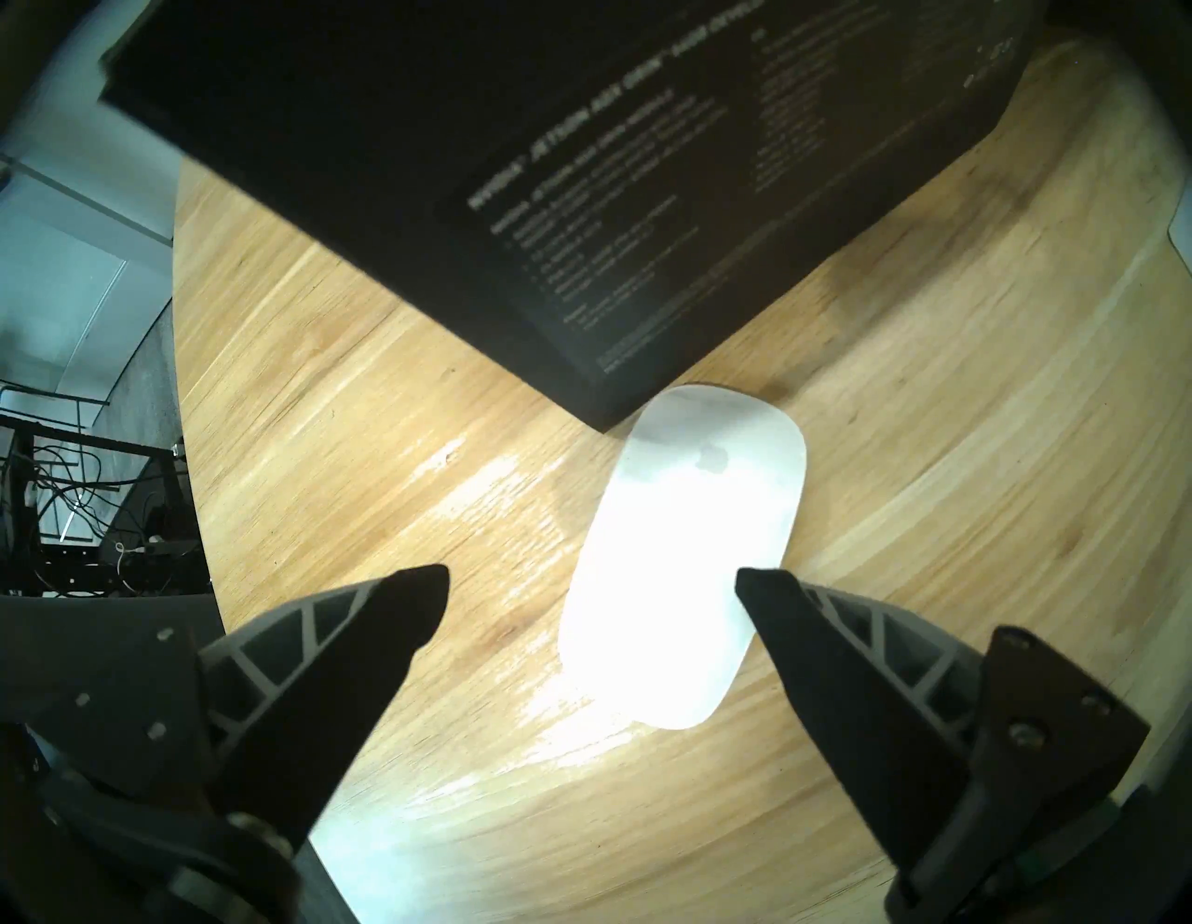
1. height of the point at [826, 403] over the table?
about 0.0cm
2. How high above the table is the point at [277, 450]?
about 0.0cm
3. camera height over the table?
about 15.9cm
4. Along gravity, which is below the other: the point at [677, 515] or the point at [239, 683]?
the point at [677, 515]
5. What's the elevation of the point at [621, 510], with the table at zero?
about 1.7cm
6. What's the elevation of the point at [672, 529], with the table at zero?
about 1.7cm
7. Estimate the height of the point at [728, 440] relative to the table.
about 1.6cm
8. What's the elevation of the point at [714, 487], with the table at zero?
about 1.7cm
